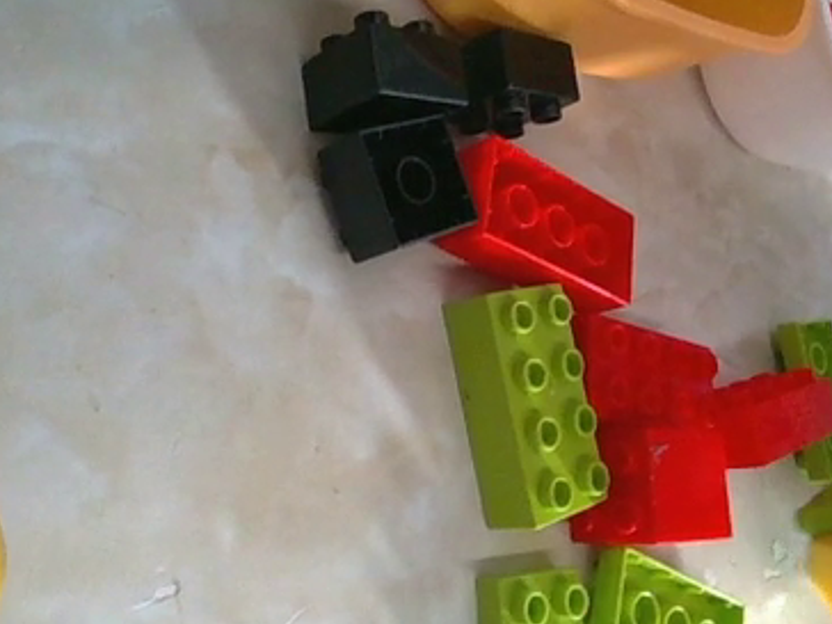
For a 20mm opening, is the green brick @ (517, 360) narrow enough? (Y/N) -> N
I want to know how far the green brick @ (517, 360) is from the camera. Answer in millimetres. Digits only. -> 248
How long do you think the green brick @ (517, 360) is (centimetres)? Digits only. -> 6.2
